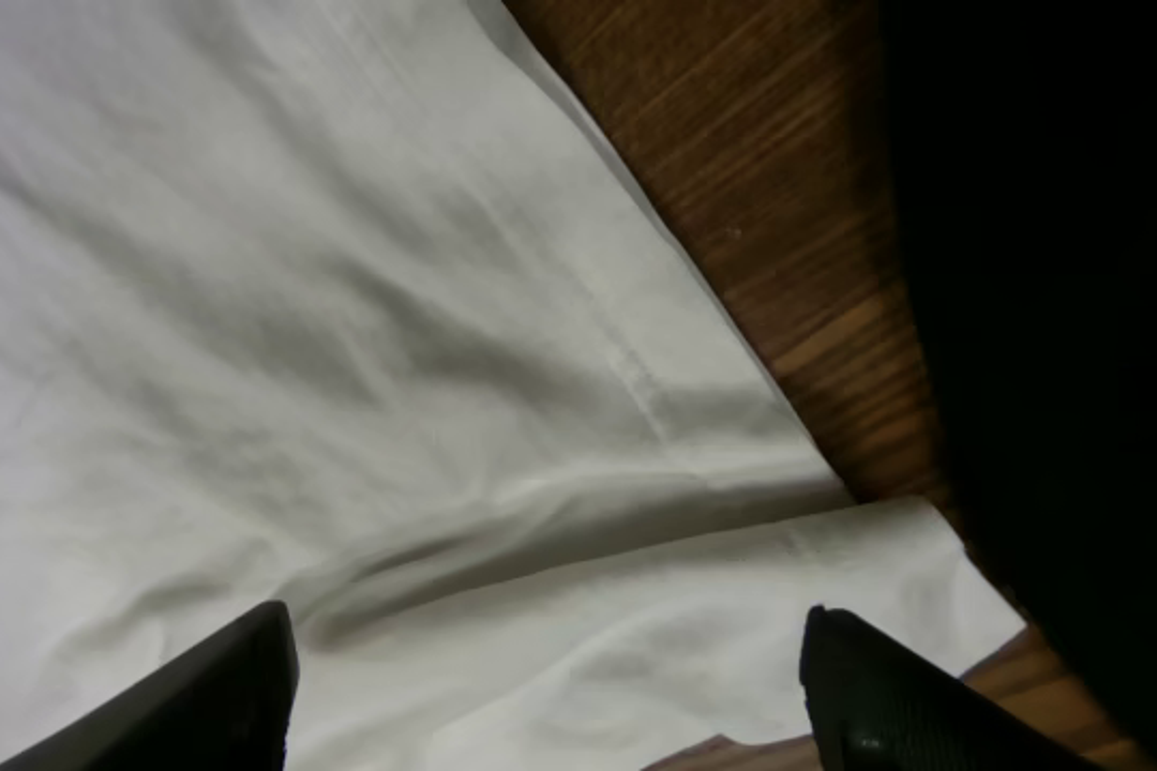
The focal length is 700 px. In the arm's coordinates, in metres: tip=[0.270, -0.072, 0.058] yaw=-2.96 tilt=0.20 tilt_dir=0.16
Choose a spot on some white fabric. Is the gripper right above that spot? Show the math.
White fabric: at (320, 363)
Spot straight below the gripper: (626, 412)
Offset right in the picture ≈ -0.075 m
Offset up in the picture ≈ 0.005 m
Picture right, in the arm's axes = (cos(yaw), sin(yaw)) = (cos(-2.96), sin(-2.96)) = (-0.984, -0.181)
Picture up, in the arm's axes = (-sin(yaw), cos(yaw)) = (0.181, -0.984)
Move = offset right * picture right + offset up * picture up = -0.075 * (-0.984, -0.181) + 0.005 * (0.181, -0.984) = (0.075, 0.009) m
Goal = tip + move = (0.270, -0.072) + (0.075, 0.009) = (0.345, -0.063) m
Distance to move = sqrt(0.075^2 + 0.009^2) = 0.076 m
Lined up (within 0.02 m)? 0.076 >= 0.02, so no
